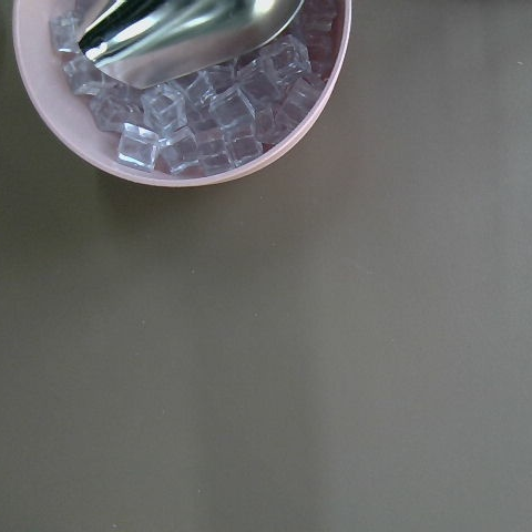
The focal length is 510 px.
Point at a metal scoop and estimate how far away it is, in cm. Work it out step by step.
Pixel: (146, 43)
Edges: (80, 44), (263, 44)
Apparent size = 263 - 80 = 183 px
Physical size ≈ 12.0 cm
Distance from the camera = focal length * physical size / apparent size = 510 * 12.0 / 183 = 33.4 cm
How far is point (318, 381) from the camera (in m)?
0.391
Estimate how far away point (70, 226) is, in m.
0.402
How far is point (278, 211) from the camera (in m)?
0.395
